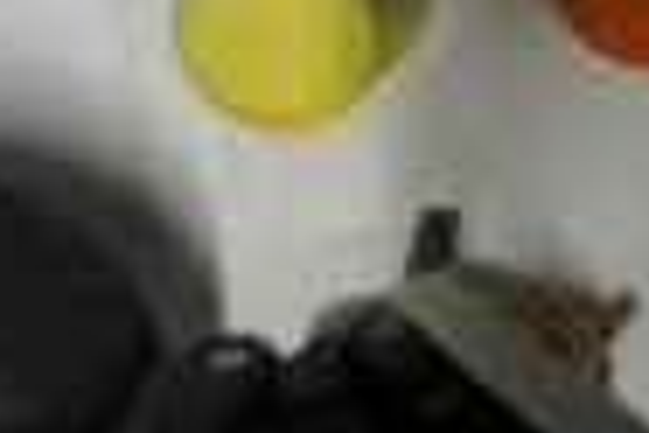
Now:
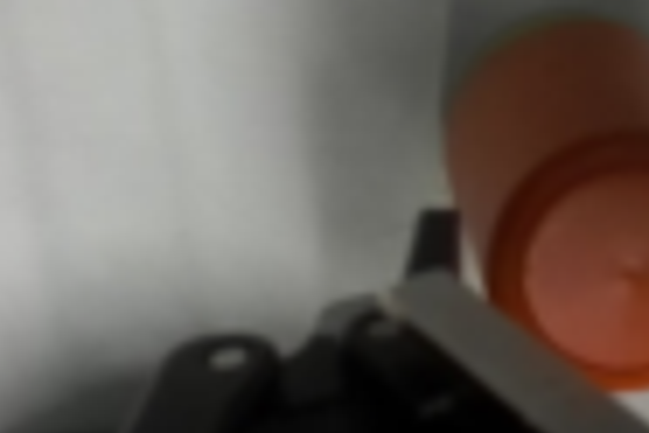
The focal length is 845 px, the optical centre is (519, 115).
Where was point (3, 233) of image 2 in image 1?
out of view
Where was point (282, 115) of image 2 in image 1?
out of view
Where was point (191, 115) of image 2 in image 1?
out of view
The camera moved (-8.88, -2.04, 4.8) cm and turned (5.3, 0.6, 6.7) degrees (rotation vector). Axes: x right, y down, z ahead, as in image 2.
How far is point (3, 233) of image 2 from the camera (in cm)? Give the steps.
Same point in image 1: out of view, so can't triangulate
Estimated depth ≈ 26.1 cm
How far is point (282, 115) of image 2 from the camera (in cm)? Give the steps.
Same point in image 1: out of view, so can't triangulate
Estimated depth ≈ 25.7 cm
